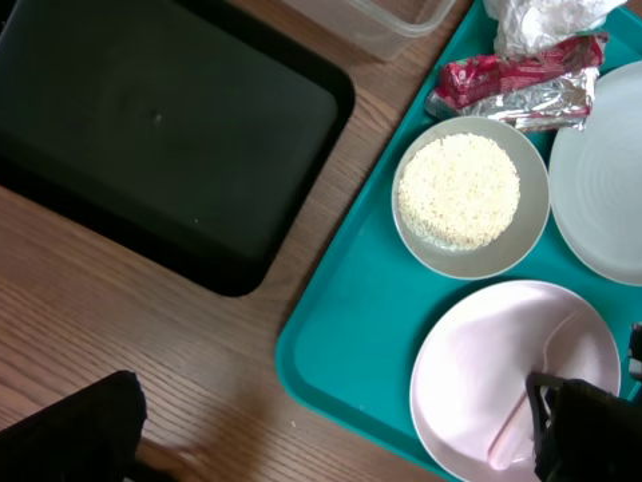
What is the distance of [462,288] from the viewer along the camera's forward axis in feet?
1.21

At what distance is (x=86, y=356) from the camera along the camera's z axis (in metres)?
0.37

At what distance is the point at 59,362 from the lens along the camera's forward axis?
370 mm

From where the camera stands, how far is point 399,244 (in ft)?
1.19

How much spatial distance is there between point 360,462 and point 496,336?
0.17m

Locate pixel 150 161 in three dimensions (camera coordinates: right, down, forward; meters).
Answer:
(-0.134, -0.063, 0.353)

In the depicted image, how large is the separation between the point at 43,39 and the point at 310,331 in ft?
1.01

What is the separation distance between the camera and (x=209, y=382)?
14.75 inches

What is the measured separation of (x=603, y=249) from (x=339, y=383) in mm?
260

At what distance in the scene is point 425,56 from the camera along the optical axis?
350 millimetres

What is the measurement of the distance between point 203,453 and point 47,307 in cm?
17.8

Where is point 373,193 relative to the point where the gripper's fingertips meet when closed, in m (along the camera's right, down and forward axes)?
(0.039, -0.073, 0.263)

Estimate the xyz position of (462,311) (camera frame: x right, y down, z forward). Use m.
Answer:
(0.120, 0.060, 0.361)

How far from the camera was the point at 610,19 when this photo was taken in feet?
1.11

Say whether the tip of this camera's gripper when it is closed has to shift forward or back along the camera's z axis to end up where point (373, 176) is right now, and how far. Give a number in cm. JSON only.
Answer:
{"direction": "forward", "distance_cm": 25.2}

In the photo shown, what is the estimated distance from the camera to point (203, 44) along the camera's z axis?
0.34 metres

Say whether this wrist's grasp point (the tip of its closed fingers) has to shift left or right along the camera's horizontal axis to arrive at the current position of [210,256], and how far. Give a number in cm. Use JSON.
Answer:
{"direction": "left", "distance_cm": 9.5}

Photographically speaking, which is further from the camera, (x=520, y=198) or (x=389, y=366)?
(x=389, y=366)

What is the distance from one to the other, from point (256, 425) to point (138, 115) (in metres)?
0.27

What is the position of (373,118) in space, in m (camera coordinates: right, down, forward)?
(0.044, -0.100, 0.354)

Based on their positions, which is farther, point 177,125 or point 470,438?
point 470,438

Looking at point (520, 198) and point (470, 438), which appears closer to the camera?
point (520, 198)

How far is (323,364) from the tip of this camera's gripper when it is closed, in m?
0.29

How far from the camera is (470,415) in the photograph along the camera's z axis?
377 millimetres

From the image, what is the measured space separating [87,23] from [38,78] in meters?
0.06
